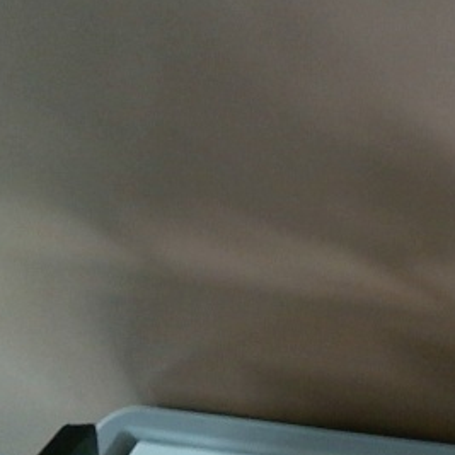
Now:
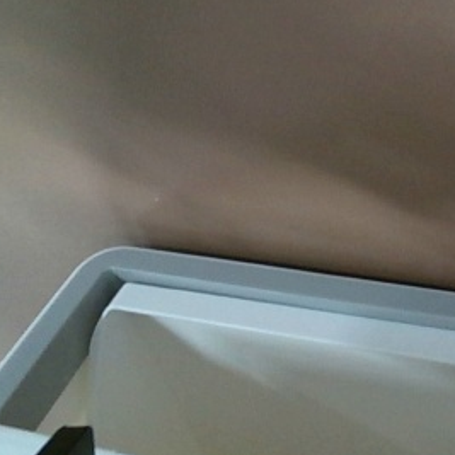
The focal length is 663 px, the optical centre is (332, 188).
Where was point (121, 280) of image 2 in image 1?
[135, 439]
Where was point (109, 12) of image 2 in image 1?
[141, 209]
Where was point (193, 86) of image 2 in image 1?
[210, 268]
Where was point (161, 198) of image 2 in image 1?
[175, 362]
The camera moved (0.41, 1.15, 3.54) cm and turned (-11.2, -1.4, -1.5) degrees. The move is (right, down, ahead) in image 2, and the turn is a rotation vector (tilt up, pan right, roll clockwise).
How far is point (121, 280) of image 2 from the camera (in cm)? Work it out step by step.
In image 1: (135, 439)
Lens distortion: small
With the camera's turn undone = (135, 439) rotated by (11.2, 1.4, 1.5) degrees = (158, 294)
Disparity in x = 158 - 121 = 37 px
Pixels from centre = 158 - 332 = -174 px
Depth = (focal length · move right - pixels from centre · move ahead) / disparity = (663 · 0.41 - (-174) · 3.54) / 37 = (271.83 - (-615.96)) / 37 = 887.79 / 37 = 24.0 cm
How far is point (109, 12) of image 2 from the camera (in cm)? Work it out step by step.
In image 1: (141, 209)
Lens distortion: small
With the camera's turn undone = (141, 209) rotated by (11.2, 1.4, 1.5) degrees = (157, 74)
Disparity in y = 74 - 12 = 62 px
Pixels from centre = 74 - 188 = -114 px
Depth = (focal length · move down - pixels from centre · move ahead) / disparity = (663 · 1.15 - (-114) · 3.54) / 62 = (762.45 - (-403.56)) / 62 = 1166.01 / 62 = 18.8 cm
